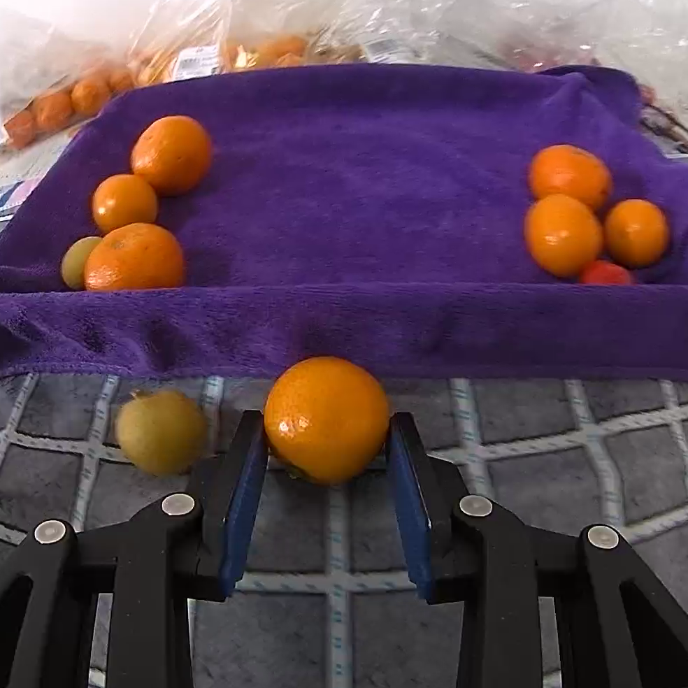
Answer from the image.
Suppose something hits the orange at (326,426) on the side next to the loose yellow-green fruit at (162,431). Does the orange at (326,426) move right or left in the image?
right
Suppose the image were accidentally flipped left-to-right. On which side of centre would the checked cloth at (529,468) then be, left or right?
left
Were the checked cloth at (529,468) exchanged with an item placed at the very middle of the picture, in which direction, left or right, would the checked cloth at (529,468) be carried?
left
